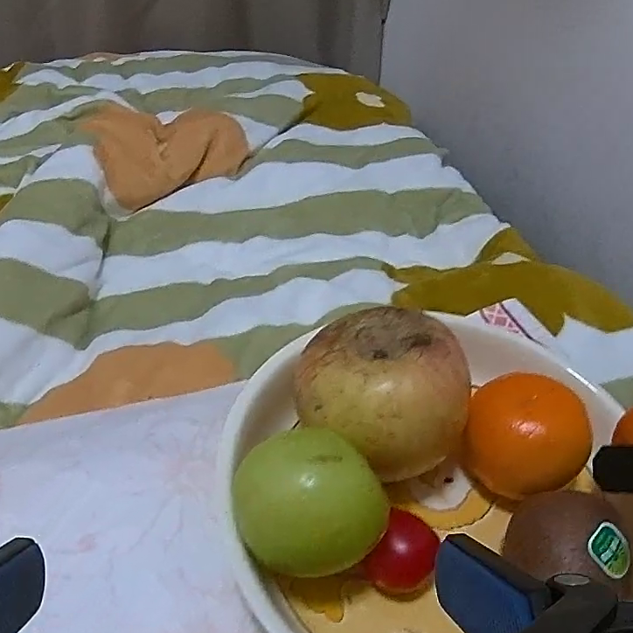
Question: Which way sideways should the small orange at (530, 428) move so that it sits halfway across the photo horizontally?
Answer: Left.

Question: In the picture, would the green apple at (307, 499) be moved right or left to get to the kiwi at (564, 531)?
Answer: Right.

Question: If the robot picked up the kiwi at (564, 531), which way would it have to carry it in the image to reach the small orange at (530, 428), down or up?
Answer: Up.

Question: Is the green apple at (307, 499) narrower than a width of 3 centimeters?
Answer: No.

